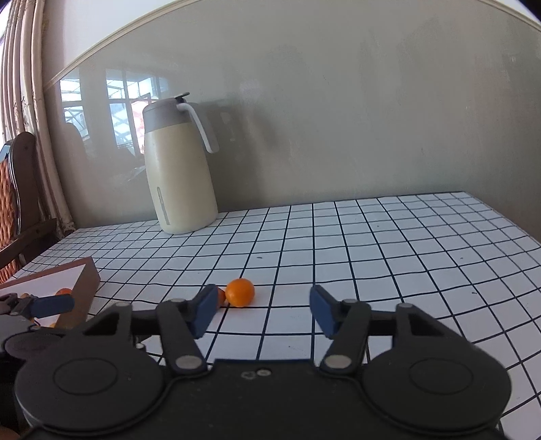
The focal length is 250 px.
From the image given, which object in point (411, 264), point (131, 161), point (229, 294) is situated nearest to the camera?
point (229, 294)

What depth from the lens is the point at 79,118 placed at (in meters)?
0.589

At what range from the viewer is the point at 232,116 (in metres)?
0.537

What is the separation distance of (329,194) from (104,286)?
0.492m

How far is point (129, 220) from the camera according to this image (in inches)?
26.88

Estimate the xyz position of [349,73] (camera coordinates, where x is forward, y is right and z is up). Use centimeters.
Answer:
(46.3, 17.1, 31.7)

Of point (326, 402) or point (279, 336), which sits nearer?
point (326, 402)

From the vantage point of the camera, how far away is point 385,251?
32.5 centimetres

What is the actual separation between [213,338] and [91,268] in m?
0.259

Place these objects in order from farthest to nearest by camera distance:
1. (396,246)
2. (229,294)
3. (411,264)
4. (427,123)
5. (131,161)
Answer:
(131,161), (427,123), (396,246), (411,264), (229,294)

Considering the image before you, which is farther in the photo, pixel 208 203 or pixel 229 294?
pixel 208 203

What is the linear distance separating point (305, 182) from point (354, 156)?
12.6cm

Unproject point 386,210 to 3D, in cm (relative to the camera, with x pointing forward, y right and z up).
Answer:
(45.2, 22.3, 2.0)

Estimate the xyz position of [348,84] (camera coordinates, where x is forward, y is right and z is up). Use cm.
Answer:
(47.3, 16.8, 29.3)

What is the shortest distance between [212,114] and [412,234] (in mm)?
482

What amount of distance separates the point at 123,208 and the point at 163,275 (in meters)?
0.439

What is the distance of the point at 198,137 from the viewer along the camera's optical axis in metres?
0.484

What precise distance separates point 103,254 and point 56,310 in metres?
0.367

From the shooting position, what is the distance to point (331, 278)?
291mm

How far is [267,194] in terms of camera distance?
0.589 meters

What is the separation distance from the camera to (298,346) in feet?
0.673

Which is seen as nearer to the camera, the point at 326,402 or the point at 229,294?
the point at 326,402

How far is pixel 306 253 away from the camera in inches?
14.19
